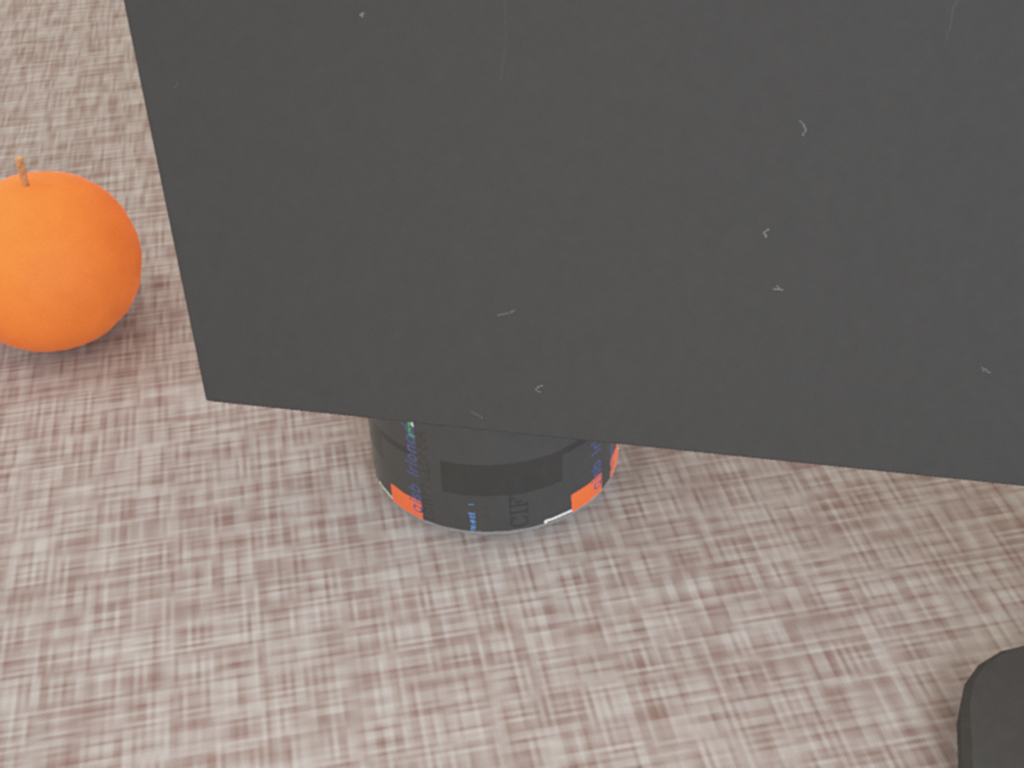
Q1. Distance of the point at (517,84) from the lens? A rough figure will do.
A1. 20 centimeters

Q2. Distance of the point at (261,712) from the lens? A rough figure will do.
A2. 36 centimeters

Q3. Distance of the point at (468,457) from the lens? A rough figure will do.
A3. 39 centimeters

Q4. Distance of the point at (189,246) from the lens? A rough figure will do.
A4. 23 centimeters

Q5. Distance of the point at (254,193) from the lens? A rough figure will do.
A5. 22 centimeters

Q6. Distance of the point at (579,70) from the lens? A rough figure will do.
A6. 20 centimeters

